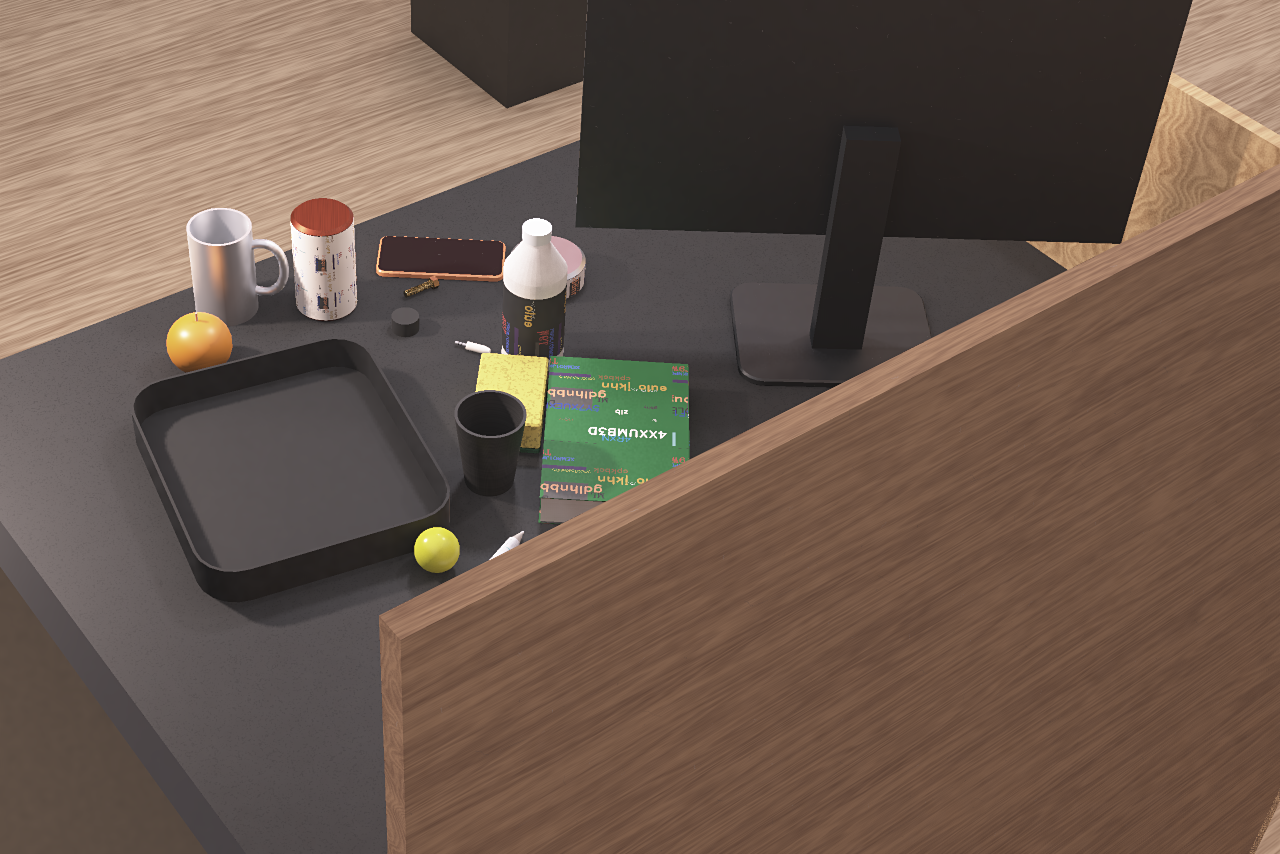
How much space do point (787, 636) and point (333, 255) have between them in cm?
93.7

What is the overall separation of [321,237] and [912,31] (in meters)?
0.640

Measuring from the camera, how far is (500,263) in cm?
214.0

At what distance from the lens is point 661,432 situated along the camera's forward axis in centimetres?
190.8

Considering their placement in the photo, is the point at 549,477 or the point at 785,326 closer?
the point at 549,477

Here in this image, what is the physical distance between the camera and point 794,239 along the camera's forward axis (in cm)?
222.6

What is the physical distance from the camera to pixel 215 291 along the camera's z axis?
6.584ft

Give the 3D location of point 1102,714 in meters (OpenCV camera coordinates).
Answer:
(0.415, 0.258, 1.699)

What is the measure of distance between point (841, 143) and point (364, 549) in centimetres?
62.5

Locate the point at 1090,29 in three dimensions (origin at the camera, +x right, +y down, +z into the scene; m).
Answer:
(0.437, -0.386, 1.839)

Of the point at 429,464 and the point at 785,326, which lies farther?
the point at 785,326

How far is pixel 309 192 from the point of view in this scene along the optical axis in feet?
12.176

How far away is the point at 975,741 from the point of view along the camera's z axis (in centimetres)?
153.7

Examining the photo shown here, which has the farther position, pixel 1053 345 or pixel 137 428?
pixel 137 428

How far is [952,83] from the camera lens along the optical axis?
187.4cm

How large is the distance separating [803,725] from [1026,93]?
2.733 feet

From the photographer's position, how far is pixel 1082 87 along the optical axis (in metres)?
1.883
